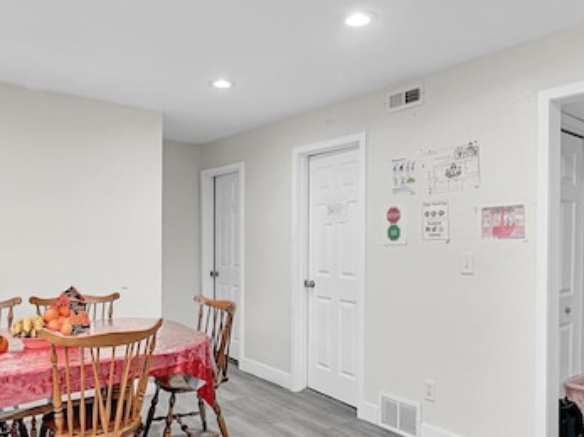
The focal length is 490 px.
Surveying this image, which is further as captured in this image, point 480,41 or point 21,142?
point 21,142

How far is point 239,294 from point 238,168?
1319 millimetres

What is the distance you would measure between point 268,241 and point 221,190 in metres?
1.12

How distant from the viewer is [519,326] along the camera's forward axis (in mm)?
2744

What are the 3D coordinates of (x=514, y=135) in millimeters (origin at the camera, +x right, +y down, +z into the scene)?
(1265, -468, 2824)

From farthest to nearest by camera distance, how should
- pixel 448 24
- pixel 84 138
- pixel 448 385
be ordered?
pixel 84 138
pixel 448 385
pixel 448 24

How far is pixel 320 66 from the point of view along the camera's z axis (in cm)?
319

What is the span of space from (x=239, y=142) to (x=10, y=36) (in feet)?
8.47

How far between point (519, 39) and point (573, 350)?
2053mm

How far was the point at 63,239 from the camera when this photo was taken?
3739 mm

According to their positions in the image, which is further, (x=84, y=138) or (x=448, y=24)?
(x=84, y=138)

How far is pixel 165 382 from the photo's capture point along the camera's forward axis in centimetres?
296

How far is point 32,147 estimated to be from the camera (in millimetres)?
3648

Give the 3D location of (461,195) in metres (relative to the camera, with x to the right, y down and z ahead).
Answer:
(1.06, -0.14, 3.08)

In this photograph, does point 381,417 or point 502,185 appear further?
point 381,417

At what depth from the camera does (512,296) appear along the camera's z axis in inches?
109

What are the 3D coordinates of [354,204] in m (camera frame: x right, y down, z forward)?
(0.51, -0.11, 4.01)

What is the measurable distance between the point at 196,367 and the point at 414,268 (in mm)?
1598

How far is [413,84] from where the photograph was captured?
3.38 metres

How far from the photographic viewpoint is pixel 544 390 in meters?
2.60

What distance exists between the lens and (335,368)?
410 cm

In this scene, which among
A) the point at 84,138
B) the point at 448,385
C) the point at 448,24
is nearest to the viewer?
the point at 448,24

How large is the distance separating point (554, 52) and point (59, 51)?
2.81m
